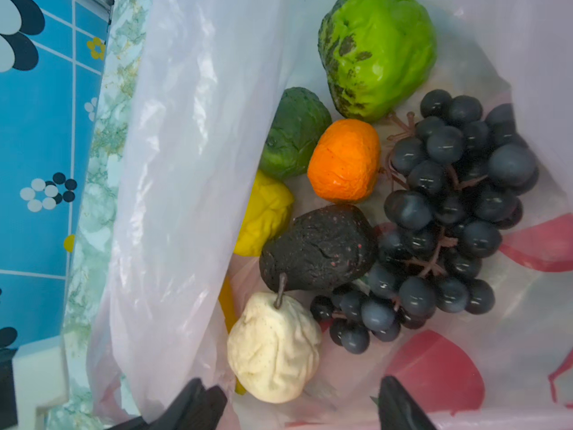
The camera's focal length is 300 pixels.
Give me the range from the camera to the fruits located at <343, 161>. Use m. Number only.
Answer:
0.178
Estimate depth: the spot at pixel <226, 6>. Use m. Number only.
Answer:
0.101
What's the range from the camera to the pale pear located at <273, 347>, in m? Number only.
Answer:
0.171
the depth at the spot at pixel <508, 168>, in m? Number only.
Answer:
0.139
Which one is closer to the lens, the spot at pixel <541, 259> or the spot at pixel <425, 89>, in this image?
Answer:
spot at pixel <541, 259>
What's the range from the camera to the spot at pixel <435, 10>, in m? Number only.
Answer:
0.215
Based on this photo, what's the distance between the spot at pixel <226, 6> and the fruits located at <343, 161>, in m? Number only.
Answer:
0.101
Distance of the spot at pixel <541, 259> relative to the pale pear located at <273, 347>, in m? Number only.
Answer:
0.157
